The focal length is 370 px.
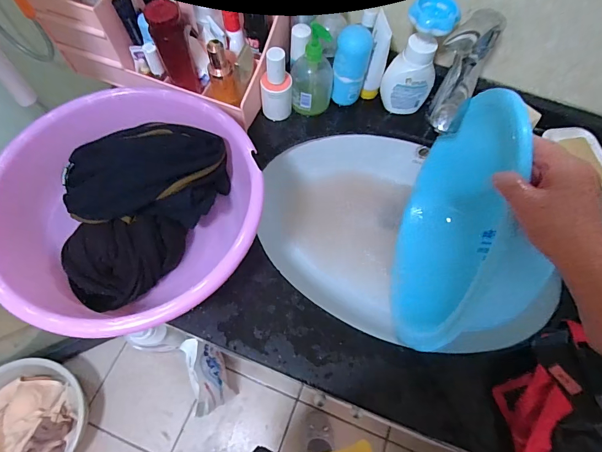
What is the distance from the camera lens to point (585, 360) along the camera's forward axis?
0.957 feet

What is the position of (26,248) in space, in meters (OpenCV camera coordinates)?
(-0.345, 0.029, 0.460)

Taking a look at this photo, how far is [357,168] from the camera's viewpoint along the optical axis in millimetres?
724

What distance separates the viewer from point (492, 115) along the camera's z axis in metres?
0.481

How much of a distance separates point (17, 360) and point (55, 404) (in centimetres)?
17.5

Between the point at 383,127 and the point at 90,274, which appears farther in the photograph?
the point at 383,127

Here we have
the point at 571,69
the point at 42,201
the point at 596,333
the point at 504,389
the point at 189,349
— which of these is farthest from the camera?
the point at 189,349

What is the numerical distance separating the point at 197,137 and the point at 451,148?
0.379m

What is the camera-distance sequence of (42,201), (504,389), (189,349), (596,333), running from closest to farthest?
(596,333) → (504,389) → (42,201) → (189,349)

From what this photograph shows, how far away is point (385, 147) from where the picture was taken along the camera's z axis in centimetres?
71.4

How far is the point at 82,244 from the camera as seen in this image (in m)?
0.455

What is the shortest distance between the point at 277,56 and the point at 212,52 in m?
0.093

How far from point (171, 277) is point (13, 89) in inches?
12.61

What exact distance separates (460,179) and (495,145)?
7.3 centimetres

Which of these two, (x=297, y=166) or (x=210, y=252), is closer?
(x=210, y=252)

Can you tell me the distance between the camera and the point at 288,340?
48.0 centimetres

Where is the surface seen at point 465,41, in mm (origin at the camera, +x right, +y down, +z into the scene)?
(214, -241, 477)

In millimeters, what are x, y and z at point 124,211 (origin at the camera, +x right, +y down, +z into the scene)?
(-219, -17, 455)

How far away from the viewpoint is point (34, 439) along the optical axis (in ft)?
3.394

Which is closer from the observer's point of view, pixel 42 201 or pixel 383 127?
pixel 42 201

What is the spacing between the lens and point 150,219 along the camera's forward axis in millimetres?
465

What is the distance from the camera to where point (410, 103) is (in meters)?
0.621

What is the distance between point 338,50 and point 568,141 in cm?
40.7
